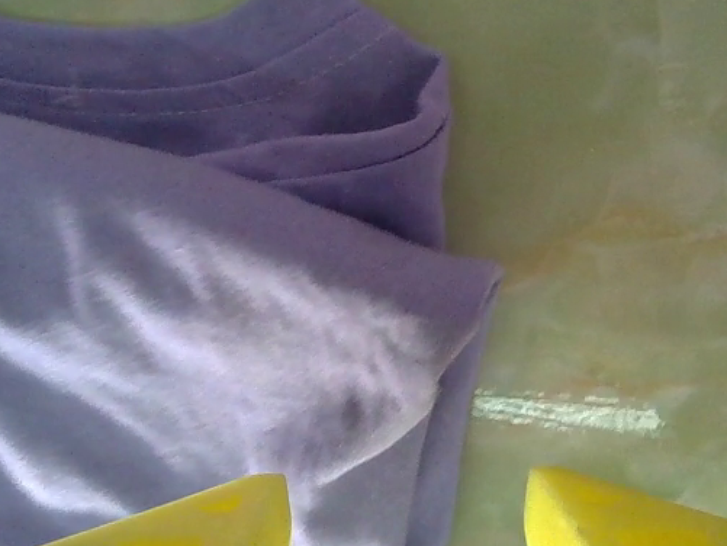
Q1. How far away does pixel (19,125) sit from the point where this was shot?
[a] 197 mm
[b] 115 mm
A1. [b] 115 mm

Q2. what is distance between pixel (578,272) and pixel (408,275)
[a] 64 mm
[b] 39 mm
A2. [b] 39 mm

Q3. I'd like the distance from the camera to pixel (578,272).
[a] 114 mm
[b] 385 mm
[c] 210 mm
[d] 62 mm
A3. [a] 114 mm

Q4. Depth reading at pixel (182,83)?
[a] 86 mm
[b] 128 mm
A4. [b] 128 mm

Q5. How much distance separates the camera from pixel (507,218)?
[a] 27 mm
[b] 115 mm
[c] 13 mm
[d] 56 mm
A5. [b] 115 mm

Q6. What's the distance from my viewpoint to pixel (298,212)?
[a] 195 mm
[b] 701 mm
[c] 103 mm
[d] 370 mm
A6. [c] 103 mm

